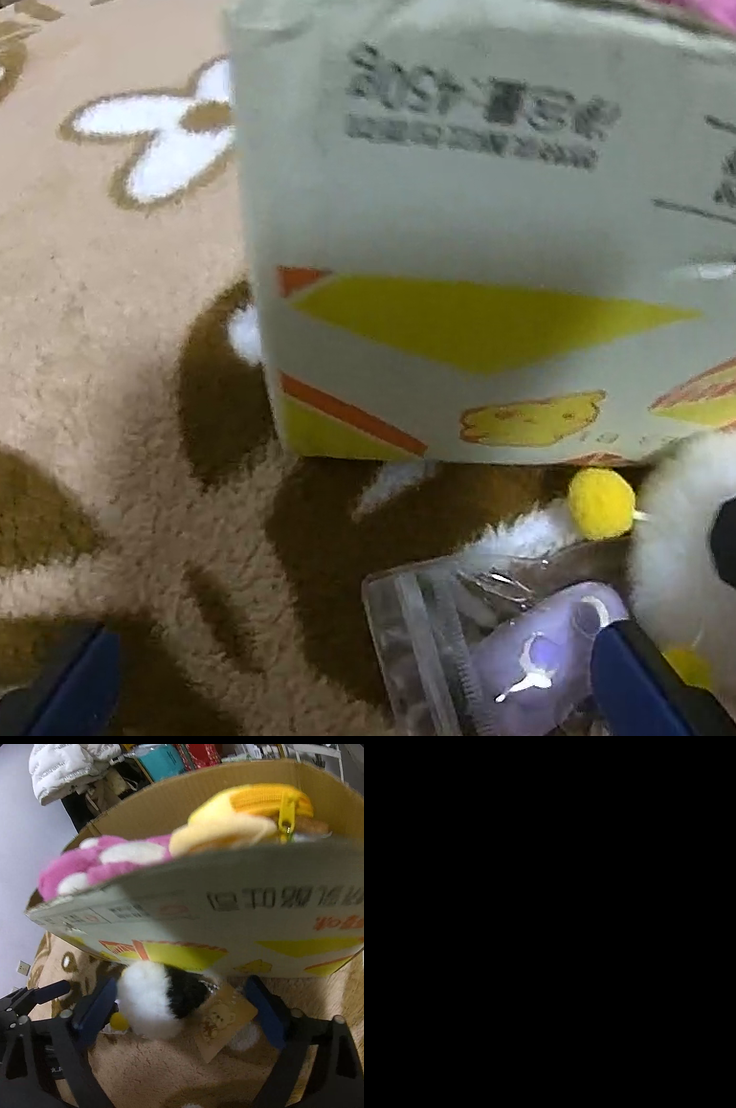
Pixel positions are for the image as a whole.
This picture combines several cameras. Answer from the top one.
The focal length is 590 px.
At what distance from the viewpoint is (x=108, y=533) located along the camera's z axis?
0.124m

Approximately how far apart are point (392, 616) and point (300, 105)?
0.108 m

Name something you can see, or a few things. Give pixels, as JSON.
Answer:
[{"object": "clear plastic case", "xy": [444, 698]}]

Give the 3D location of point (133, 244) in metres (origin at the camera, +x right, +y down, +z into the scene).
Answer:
(-0.070, -0.039, 0.166)

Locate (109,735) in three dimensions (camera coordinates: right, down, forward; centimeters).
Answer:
(-5.9, 8.0, 10.4)

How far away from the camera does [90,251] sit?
0.164 meters

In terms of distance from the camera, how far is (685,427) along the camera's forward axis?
114mm

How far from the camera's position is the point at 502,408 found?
109 millimetres

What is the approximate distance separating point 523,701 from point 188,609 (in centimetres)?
7.9

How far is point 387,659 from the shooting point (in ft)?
0.390

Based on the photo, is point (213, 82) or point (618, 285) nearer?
point (618, 285)

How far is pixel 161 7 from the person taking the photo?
0.261 meters

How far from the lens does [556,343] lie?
0.287 ft

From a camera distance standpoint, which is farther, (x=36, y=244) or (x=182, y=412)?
(x=36, y=244)

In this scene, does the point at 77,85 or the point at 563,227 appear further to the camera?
the point at 77,85

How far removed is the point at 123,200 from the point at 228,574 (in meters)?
0.124

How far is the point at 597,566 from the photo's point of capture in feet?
0.430

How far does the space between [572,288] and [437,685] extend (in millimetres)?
91
